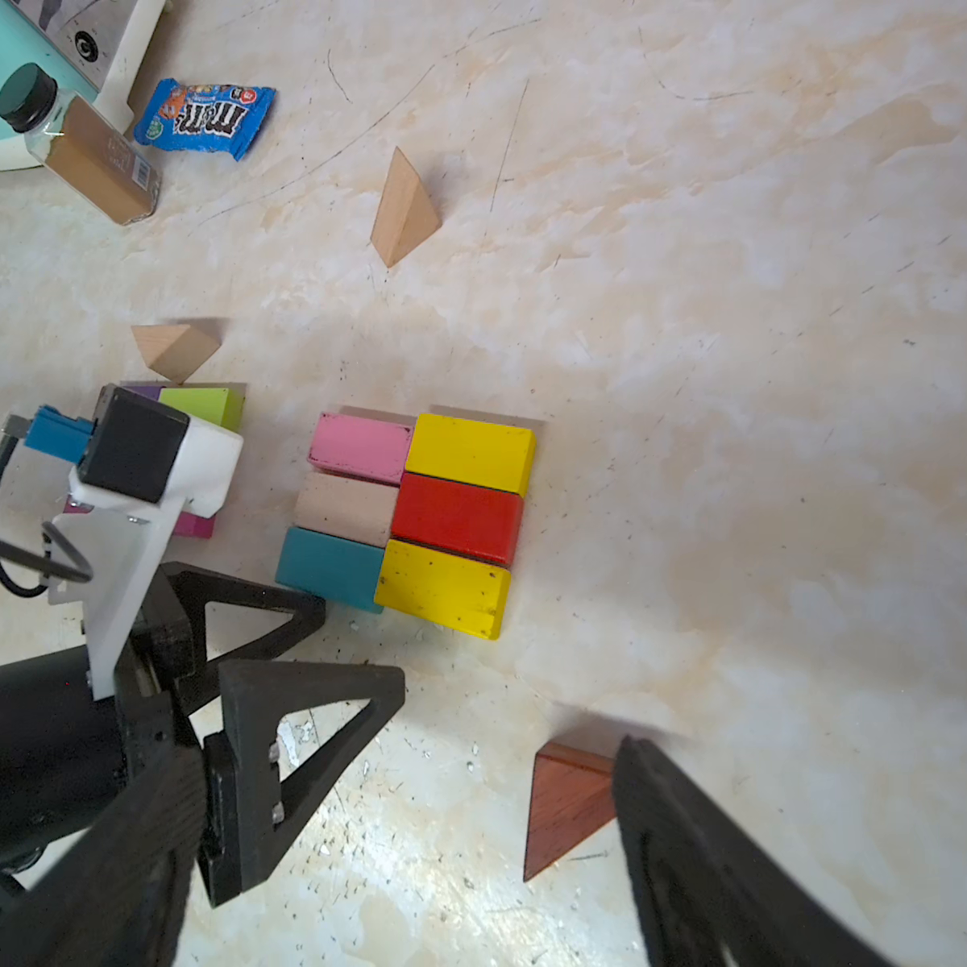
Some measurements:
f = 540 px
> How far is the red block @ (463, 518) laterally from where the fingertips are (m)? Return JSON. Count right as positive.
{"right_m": 0.027}
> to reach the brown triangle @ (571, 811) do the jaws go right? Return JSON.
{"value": true}
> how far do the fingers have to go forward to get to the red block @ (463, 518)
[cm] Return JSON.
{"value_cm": 16.3}
